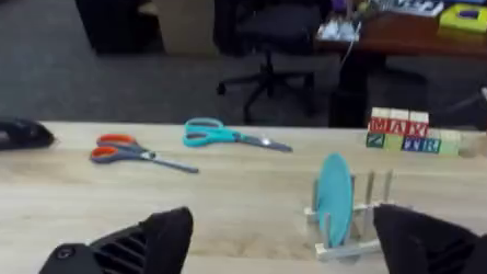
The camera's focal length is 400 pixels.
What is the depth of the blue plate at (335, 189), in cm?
47.3
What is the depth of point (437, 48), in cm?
132.3
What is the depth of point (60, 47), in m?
3.535
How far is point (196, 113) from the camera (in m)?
2.593
